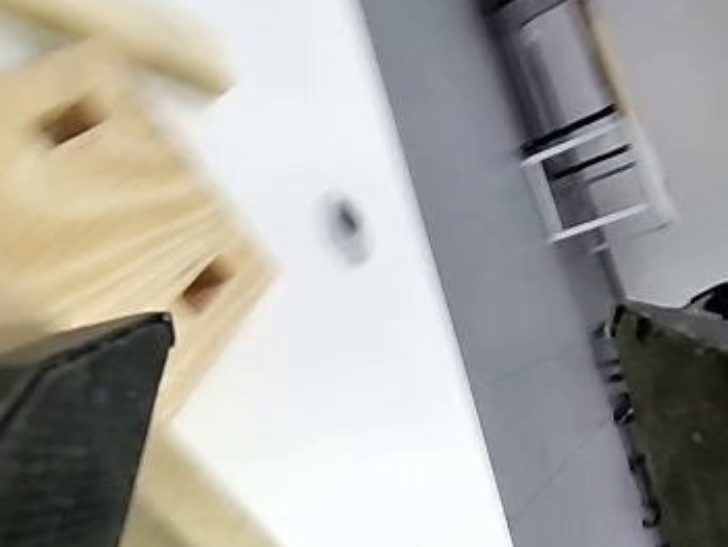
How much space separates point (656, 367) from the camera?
0.084 metres

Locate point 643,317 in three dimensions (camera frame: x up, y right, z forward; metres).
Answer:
(-0.006, 0.041, 0.089)

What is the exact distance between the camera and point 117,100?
261mm

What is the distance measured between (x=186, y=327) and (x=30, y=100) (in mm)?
97

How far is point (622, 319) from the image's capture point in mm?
97

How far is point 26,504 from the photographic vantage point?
66mm

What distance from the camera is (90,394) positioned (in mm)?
79

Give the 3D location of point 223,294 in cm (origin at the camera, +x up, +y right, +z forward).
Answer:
(-0.9, -5.8, 26.9)

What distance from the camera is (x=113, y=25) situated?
11.23 inches

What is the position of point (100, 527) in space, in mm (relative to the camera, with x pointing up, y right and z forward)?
(-32, -33, 83)

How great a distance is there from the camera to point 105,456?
0.273ft

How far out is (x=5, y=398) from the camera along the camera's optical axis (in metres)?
0.066

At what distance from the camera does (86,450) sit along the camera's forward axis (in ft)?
0.255
